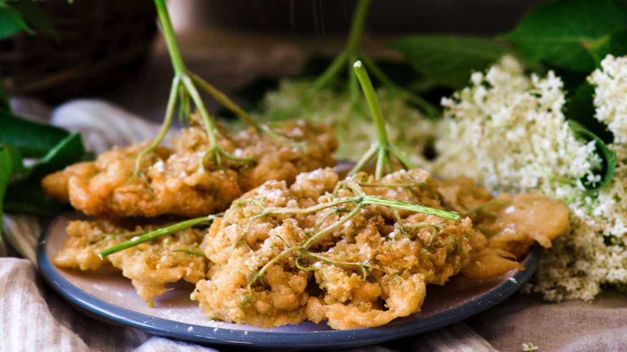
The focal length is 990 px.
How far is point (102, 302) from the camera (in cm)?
41.2
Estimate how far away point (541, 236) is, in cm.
43.5
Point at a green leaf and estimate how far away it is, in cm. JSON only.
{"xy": [448, 56], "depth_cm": 60.8}
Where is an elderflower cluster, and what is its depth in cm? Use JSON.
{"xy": [354, 119], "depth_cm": 63.9}
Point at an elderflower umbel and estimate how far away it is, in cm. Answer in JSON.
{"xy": [543, 162], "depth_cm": 47.5}
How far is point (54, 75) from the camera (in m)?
0.65
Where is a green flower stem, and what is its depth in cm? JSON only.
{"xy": [360, 202], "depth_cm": 40.6}
